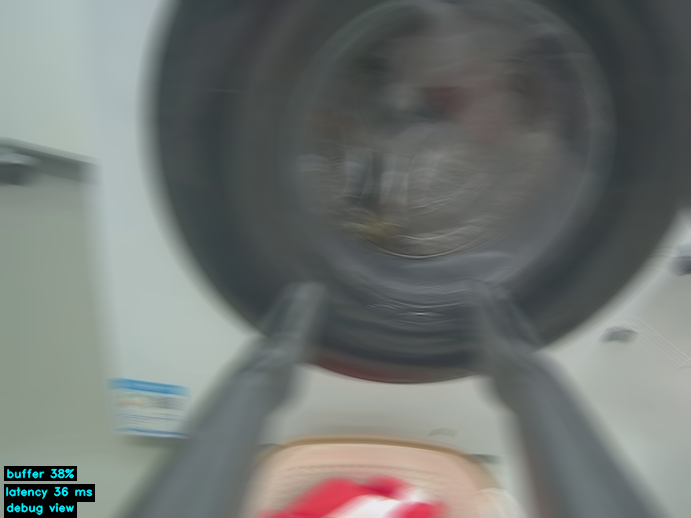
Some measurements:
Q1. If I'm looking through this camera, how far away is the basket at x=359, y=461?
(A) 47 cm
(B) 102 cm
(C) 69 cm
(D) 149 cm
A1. A

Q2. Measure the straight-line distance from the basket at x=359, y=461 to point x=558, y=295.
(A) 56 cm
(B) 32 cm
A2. B

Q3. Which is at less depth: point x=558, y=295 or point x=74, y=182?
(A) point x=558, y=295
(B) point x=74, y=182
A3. A

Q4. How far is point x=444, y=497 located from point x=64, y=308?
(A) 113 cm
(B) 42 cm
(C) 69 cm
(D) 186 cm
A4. C

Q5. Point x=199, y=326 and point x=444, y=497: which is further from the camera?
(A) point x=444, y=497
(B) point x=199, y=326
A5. A

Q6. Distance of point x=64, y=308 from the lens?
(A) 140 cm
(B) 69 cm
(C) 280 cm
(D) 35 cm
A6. B

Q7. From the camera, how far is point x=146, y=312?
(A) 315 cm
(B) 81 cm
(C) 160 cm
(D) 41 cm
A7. D

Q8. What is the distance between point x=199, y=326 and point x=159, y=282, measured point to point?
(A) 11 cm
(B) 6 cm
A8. B

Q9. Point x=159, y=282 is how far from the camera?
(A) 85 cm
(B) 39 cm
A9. B

